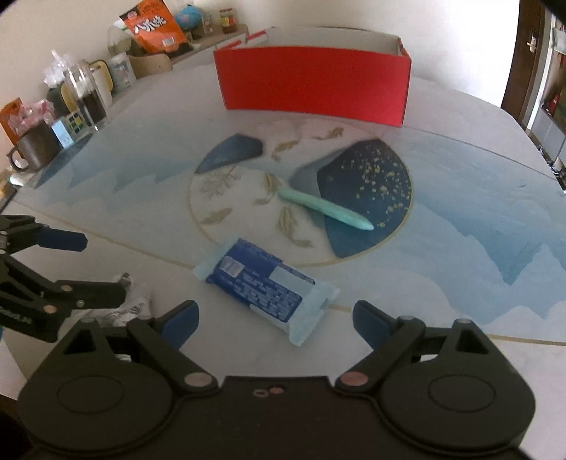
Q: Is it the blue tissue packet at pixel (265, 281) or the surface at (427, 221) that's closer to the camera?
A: blue tissue packet at pixel (265, 281)
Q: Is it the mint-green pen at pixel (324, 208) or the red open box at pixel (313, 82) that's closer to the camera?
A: mint-green pen
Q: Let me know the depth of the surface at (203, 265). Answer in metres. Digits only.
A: 0.196
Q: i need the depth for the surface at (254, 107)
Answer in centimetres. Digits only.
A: 38.3
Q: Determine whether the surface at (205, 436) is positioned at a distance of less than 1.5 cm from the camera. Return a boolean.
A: False
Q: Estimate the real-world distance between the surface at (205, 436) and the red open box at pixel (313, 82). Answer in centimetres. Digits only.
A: 37.6
